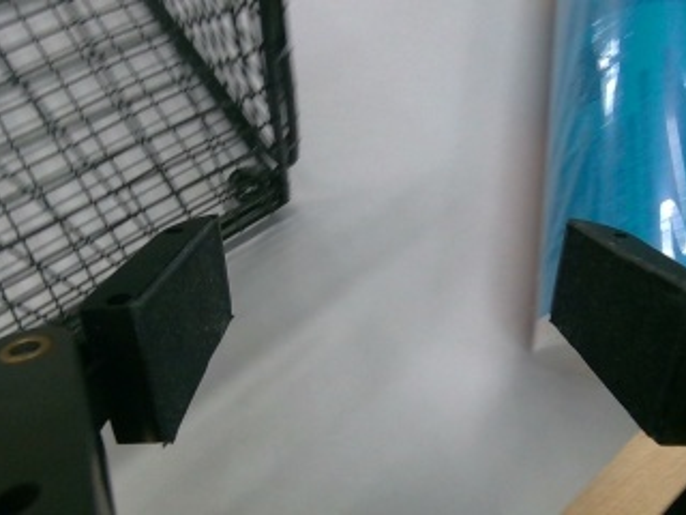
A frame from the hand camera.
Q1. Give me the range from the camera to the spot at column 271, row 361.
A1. 16cm

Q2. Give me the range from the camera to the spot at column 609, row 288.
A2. 9cm

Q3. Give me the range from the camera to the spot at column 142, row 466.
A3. 15cm

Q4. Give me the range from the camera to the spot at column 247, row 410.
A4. 15cm

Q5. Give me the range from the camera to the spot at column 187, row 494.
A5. 14cm

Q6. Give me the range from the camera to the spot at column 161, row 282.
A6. 8cm

